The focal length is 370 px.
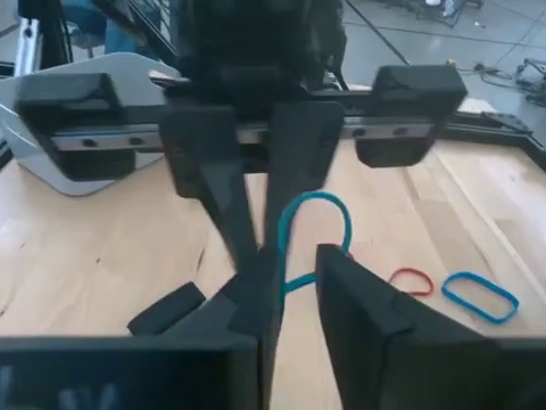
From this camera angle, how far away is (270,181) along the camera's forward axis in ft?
0.466

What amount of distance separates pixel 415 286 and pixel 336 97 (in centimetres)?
24.2

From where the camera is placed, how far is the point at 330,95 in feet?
0.535

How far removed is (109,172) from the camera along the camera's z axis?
0.598 feet

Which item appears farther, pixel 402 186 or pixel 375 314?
pixel 402 186

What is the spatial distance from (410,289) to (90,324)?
0.270 m

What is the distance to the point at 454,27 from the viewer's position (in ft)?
13.670

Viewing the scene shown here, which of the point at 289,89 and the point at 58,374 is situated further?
the point at 289,89

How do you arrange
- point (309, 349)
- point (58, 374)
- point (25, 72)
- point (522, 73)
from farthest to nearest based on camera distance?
point (522, 73) → point (25, 72) → point (309, 349) → point (58, 374)

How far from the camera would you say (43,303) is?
0.907 ft

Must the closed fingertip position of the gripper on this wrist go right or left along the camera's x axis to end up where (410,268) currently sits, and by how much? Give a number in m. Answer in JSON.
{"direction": "right", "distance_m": 0.125}

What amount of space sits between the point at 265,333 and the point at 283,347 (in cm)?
23.4

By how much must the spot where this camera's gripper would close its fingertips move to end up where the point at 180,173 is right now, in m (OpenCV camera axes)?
(-0.049, -0.032, 0.050)

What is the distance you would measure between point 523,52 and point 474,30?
0.591 metres

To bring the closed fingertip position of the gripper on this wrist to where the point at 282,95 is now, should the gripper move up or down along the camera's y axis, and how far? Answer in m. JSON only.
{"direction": "up", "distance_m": 0.065}

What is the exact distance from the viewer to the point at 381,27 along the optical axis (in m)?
3.982

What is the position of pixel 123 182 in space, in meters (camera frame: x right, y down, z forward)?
(-0.165, -0.024, 0.402)

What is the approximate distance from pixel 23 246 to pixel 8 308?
2.54 inches

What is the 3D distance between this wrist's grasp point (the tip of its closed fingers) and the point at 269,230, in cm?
3.1

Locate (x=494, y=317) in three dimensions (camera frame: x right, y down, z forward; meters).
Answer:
(0.195, 0.099, 0.327)

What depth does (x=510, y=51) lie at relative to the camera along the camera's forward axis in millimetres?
3918

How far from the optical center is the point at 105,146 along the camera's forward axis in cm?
16.0

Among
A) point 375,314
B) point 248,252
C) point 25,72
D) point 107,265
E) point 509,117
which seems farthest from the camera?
point 509,117

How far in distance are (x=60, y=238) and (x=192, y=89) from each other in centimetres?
25.0

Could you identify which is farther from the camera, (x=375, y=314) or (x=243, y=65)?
(x=243, y=65)

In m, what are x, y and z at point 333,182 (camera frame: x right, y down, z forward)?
(0.075, -0.027, 0.458)

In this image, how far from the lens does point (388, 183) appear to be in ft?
1.550
